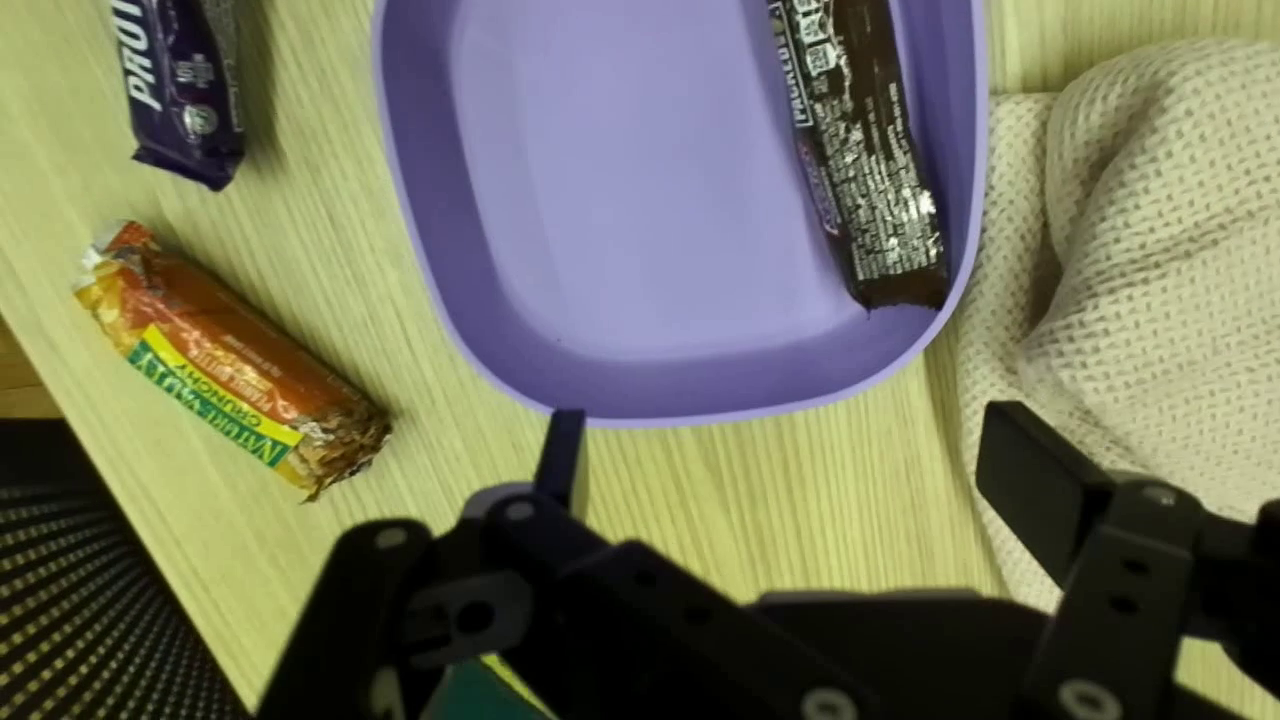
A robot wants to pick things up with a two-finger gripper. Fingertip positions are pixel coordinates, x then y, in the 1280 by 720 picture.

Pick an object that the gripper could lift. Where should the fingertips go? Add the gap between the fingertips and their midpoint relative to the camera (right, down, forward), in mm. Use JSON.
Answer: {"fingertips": [[123, 367], [250, 249]], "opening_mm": 81, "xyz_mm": [-180, -16, 284]}

